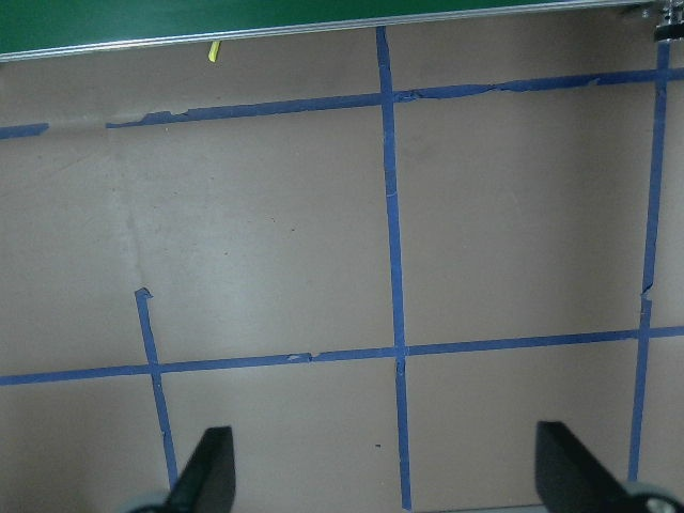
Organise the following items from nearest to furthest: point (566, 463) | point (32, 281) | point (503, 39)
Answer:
point (566, 463) → point (503, 39) → point (32, 281)

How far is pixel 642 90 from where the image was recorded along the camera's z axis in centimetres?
43.1

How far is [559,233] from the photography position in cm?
46.3

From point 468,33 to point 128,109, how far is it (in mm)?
304

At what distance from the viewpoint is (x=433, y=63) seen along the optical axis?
0.428 metres

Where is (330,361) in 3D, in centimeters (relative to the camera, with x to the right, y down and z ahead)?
(-1.6, 10.6, 49.7)

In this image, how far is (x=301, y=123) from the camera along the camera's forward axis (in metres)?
0.441

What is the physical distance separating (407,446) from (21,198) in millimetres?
450

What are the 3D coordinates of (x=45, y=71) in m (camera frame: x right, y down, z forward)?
(-0.264, -0.162, 0.432)

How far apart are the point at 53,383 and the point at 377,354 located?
0.333 m

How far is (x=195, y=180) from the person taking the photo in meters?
0.454

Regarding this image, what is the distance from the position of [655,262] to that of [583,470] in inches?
16.83

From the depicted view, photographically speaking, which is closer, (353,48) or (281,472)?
(353,48)

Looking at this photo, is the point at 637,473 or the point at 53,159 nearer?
the point at 53,159

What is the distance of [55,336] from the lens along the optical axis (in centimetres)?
49.3

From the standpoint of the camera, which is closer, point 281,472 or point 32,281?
point 32,281

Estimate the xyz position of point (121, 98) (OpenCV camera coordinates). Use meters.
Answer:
(-0.199, -0.139, 0.437)

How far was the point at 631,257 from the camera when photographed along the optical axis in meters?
0.468

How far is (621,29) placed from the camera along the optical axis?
420mm

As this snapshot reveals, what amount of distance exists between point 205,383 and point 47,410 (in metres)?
0.171

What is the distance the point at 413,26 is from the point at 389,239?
0.187 meters

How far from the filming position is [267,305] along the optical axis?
483mm

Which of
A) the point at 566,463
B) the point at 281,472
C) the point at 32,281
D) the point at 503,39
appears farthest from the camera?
the point at 281,472
